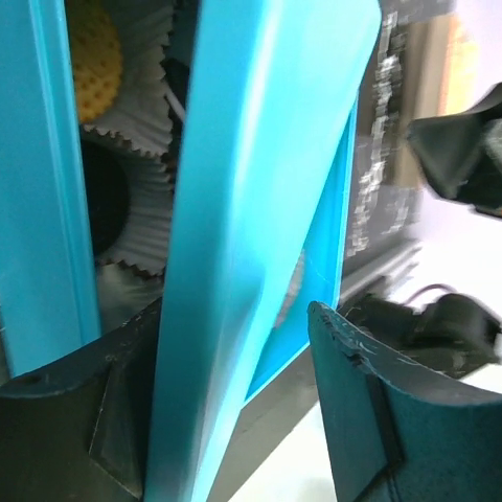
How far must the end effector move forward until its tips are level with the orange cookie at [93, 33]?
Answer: 6.5cm
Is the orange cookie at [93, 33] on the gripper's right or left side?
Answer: left
